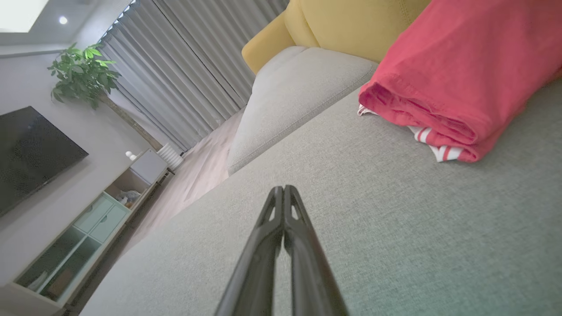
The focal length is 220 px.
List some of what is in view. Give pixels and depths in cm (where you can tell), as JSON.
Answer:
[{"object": "dark flat television screen", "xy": [30, 154]}, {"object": "low pale cabinet", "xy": [87, 228], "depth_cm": 176.7}, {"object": "leafy green plant", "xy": [81, 72], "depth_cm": 244.3}]

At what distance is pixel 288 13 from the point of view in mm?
1800

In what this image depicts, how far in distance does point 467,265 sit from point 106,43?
4.476 metres

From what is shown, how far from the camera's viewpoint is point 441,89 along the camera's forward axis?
6.75 inches

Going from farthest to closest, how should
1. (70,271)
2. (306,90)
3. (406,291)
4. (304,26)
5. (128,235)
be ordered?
(128,235) > (70,271) > (304,26) > (306,90) > (406,291)

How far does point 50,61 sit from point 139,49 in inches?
42.75

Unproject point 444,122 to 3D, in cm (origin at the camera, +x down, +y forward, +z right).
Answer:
(-4.2, 16.9, 13.0)

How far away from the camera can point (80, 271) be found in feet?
5.537

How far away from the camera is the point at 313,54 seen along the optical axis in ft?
3.394

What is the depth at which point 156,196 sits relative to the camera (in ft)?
9.046

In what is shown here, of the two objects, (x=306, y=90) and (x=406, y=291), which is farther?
(x=306, y=90)

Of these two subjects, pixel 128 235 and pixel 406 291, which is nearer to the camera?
pixel 406 291

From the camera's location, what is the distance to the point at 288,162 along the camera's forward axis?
12.71 inches

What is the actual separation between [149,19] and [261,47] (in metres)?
1.845

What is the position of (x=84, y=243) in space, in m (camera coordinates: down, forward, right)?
(0.573, 1.757, -1.662)

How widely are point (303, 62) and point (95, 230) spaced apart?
2140 mm

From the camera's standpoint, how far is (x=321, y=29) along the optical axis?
3.627ft

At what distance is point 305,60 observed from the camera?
99.6 cm
